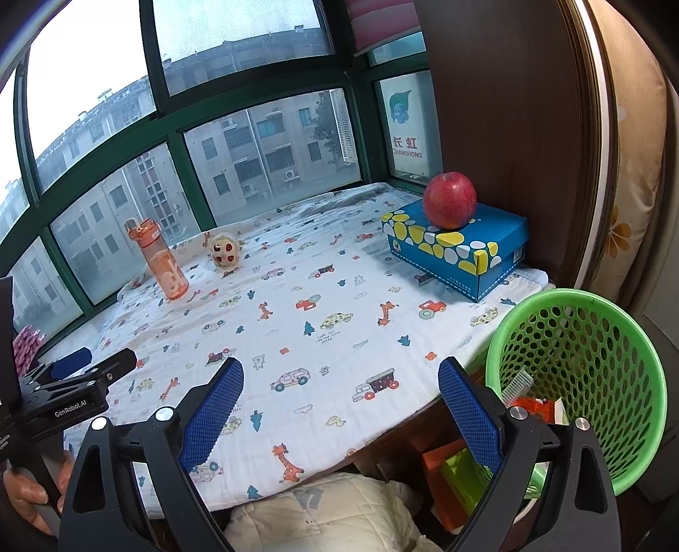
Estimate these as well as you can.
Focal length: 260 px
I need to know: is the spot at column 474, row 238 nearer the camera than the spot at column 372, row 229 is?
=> Yes.
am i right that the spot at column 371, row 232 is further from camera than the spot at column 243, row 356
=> Yes.
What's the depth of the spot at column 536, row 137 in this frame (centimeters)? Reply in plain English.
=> About 25.5 cm.
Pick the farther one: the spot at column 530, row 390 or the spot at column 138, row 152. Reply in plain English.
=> My answer is the spot at column 138, row 152.
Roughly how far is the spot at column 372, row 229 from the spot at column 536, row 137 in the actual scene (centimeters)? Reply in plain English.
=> approx 43.5 cm
